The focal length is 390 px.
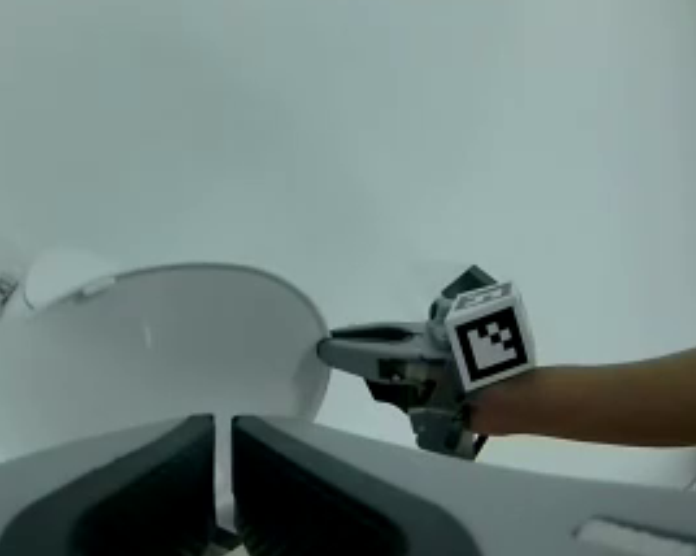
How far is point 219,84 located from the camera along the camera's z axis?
0.589 meters

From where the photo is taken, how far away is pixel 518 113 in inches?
33.05

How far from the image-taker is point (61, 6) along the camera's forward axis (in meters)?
0.425

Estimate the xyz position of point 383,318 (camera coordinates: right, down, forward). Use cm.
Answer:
(8.2, 9.3, 94.4)

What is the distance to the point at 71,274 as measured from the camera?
40.0cm

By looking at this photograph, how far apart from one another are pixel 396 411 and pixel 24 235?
1.021 metres

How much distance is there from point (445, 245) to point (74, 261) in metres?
0.756

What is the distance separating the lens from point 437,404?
1.251ft

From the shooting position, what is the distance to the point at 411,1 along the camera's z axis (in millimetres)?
648

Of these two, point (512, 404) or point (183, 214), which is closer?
point (512, 404)

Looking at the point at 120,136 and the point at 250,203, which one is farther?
the point at 250,203

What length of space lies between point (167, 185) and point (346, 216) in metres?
0.357

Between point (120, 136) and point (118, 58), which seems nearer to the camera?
point (118, 58)

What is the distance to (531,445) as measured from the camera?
4.721 feet

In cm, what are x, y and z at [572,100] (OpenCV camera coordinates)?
(56.1, -40.1, 88.5)

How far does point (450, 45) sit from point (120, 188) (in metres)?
0.693

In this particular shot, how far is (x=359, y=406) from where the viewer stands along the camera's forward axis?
1.058 metres

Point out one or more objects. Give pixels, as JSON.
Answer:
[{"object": "lid", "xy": [131, 365]}]
